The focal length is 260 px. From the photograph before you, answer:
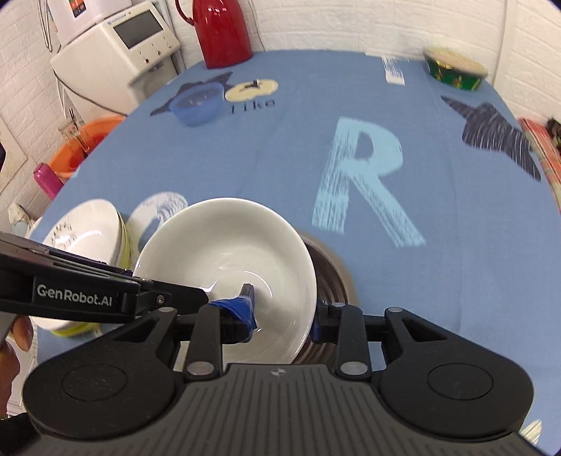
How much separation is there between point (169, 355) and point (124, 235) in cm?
23.4

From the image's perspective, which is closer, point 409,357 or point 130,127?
point 409,357

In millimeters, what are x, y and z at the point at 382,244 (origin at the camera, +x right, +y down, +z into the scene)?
(96, 15, 232)

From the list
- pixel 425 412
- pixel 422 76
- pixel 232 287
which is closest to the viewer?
pixel 425 412

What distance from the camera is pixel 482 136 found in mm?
304

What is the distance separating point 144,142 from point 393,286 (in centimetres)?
45.2

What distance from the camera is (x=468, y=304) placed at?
182 millimetres

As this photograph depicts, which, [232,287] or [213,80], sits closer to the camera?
[232,287]

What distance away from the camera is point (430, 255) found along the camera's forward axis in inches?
8.52

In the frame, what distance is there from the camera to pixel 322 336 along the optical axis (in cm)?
9.4

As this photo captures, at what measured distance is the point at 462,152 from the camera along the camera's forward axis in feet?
0.946

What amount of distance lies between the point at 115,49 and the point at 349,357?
809 mm

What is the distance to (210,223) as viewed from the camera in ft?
0.474

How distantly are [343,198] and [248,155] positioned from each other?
0.142 metres

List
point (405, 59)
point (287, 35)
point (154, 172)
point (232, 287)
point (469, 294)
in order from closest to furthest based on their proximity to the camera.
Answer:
point (232, 287) < point (469, 294) < point (154, 172) < point (405, 59) < point (287, 35)

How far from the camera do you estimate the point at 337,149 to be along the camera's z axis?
318mm

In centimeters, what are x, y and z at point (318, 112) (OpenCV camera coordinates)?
(6.1, -18.0, 37.6)

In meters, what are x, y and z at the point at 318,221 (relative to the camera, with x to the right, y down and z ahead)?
(0.039, -0.007, 0.258)

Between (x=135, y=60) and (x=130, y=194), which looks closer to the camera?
(x=130, y=194)

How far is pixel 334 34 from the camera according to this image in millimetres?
536

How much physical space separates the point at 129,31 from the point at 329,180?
724mm

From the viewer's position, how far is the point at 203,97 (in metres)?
0.423

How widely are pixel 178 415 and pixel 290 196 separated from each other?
0.838ft
